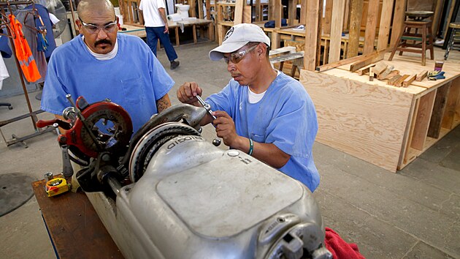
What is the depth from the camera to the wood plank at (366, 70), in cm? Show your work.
Opposite edges: (357, 73), (375, 65)
Real size across the view ~ 18.7 cm
Apparent size = sqrt((375 - 357)**2 + (73 - 65)**2) = 20 px
Focal length ~ 340 px
Distance from the camera = focal length * real size / apparent size = 340 * 18.7 / 20 = 317.9 cm
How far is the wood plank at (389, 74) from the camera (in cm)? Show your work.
Opposite edges: (378, 79), (399, 71)
Real size across the view ~ 21.0 cm
Apparent size = sqrt((399 - 378)**2 + (79 - 71)**2) = 22 px
Distance from the camera = focal length * real size / apparent size = 340 * 21.0 / 22 = 324.5 cm
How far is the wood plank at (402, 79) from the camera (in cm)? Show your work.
Opposite edges: (396, 86), (408, 74)
Real size across the view ~ 14.5 cm
Apparent size = sqrt((408 - 396)**2 + (86 - 74)**2) = 17 px
Distance from the camera = focal length * real size / apparent size = 340 * 14.5 / 17 = 290.0 cm
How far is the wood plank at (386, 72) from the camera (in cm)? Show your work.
Opposite edges: (378, 79), (392, 66)
Real size across the view ~ 17.7 cm
Apparent size = sqrt((392 - 378)**2 + (79 - 66)**2) = 19 px
Distance from the camera = focal length * real size / apparent size = 340 * 17.7 / 19 = 316.7 cm
